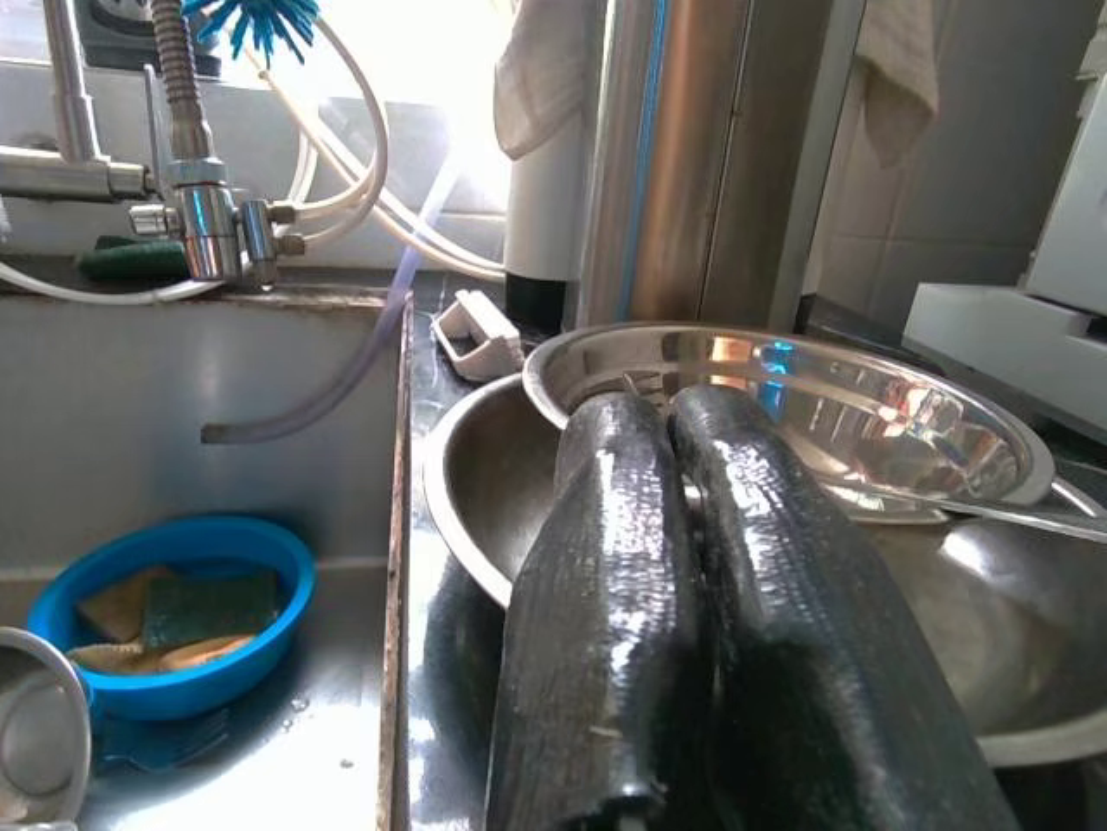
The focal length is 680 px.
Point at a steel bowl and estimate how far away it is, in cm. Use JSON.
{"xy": [862, 416], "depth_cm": 22.4}
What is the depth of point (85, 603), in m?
0.444
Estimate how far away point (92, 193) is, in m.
0.421
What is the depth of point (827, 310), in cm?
47.1
